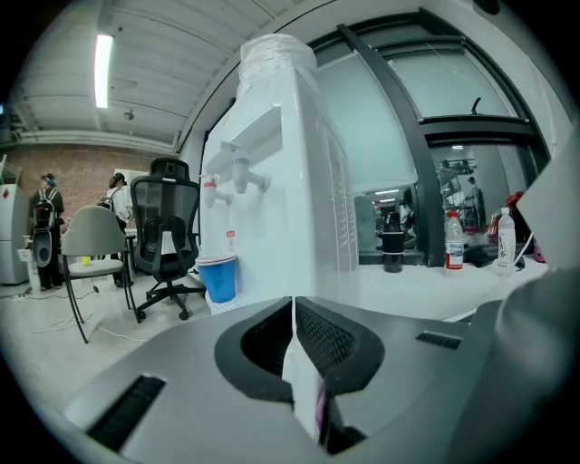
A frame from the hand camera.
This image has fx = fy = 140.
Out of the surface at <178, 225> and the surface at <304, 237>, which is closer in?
surface at <304, 237>

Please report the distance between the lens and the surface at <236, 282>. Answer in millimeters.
244

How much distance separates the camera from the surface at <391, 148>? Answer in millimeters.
576

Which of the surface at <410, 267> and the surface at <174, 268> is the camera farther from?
surface at <174, 268>

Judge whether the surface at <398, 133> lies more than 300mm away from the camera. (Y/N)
Y

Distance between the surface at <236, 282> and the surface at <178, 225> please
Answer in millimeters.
945

